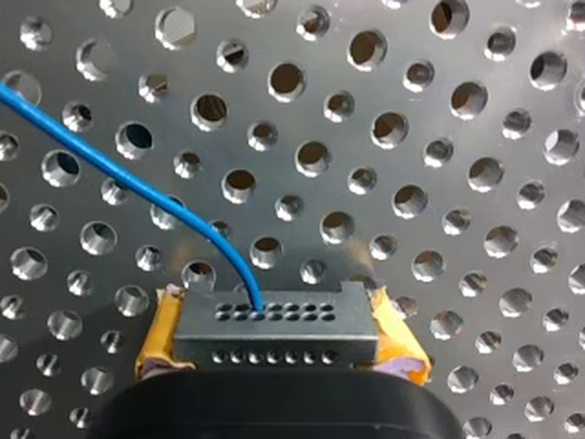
1. Check: pixel [485, 182] nearer than 9.2 cm to camera? Reply YES or NO.
NO
2. distance camera pixel [244, 174]
[cm]
15.4
3. i need the depth for the grey connector located at [276, 324]
[cm]
11.4
4. Is the separation between pixel [61, 163] and the camera under 22 cm? Reply YES or NO.
YES
5. In this picture, how far from the camera is pixel [174, 112] in cm?
13.4
6. Hey, which is nearer the camera, pixel [510, 321] or pixel [198, 85]?
pixel [198, 85]
7. The grey connector located at [276, 324] from pixel [366, 269], distance in cm?
4.6
8. Find the distance between pixel [366, 269] and the camera. [cm]
15.3
